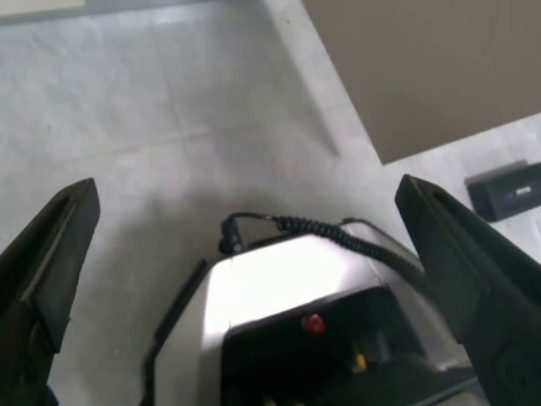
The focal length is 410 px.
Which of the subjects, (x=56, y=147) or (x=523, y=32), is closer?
(x=523, y=32)

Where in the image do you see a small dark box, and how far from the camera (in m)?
(513, 185), 0.993 m

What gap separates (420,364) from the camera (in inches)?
19.56

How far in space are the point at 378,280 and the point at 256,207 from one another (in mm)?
295

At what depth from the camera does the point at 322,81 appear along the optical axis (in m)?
0.903

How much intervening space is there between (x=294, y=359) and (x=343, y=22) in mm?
553

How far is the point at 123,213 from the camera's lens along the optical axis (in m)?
0.720

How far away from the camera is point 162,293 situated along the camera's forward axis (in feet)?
2.393

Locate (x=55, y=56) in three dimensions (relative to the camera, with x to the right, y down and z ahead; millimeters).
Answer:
(-398, -271, 705)

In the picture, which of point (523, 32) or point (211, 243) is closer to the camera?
point (523, 32)

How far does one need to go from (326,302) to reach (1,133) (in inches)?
24.16

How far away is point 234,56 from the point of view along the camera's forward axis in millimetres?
835

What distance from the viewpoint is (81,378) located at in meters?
0.665

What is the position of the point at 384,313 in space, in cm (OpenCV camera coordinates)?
(16.1, 16.0, 60.7)

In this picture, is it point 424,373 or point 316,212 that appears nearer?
point 424,373

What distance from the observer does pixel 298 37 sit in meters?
0.895

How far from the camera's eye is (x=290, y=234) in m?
0.565

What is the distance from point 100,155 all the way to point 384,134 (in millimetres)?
512
